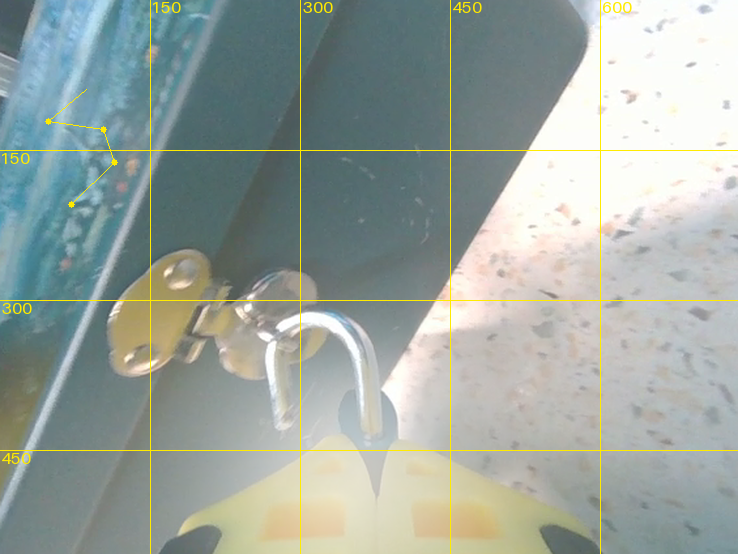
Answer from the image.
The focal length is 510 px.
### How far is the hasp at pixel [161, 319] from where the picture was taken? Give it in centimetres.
7.8 cm

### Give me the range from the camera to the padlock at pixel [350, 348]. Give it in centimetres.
8.7 cm

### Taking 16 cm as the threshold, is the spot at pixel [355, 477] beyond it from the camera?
no

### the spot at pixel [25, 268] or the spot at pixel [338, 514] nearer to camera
the spot at pixel [338, 514]

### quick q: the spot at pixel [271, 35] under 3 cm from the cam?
no

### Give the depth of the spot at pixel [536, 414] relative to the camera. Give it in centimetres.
10.0 cm

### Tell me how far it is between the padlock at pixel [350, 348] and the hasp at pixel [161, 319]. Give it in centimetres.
3.1 cm

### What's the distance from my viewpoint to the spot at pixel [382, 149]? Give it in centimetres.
8.9 cm

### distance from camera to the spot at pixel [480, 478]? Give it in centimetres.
7.6 cm

